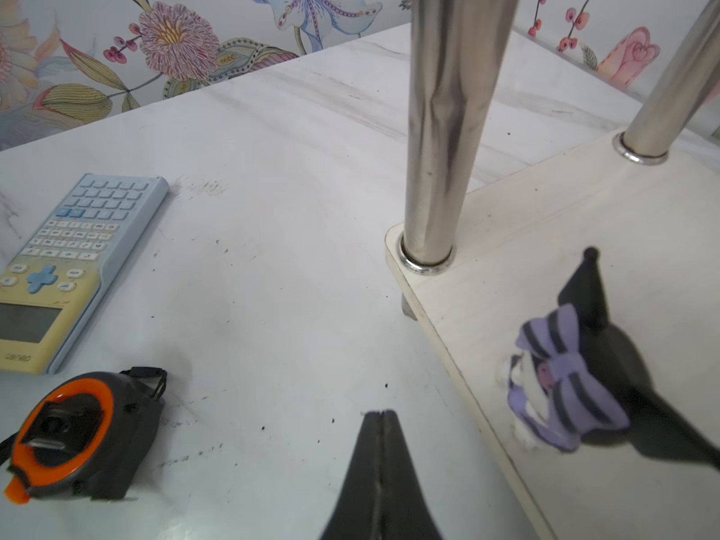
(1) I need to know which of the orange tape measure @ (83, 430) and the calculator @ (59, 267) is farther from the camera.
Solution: calculator
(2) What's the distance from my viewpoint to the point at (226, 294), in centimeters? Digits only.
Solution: 23
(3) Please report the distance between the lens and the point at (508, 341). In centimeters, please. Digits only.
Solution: 13
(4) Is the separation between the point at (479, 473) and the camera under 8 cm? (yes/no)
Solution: No.
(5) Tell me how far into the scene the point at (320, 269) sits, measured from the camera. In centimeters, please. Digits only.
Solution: 24
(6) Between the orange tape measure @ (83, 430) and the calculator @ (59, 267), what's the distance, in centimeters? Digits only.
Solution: 14
